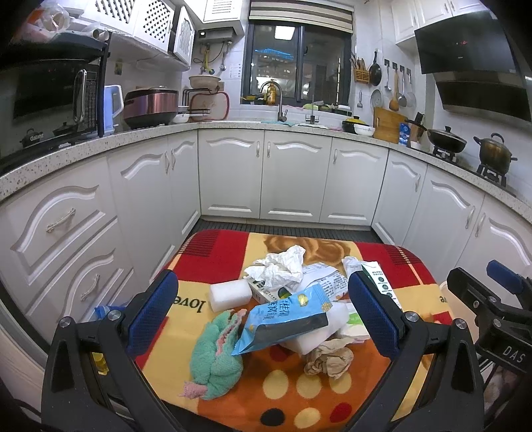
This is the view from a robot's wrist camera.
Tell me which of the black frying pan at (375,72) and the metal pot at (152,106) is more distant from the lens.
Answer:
the black frying pan
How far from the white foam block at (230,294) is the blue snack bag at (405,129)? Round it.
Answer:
approx. 181 cm
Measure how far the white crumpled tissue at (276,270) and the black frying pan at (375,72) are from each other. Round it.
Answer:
approx. 194 cm
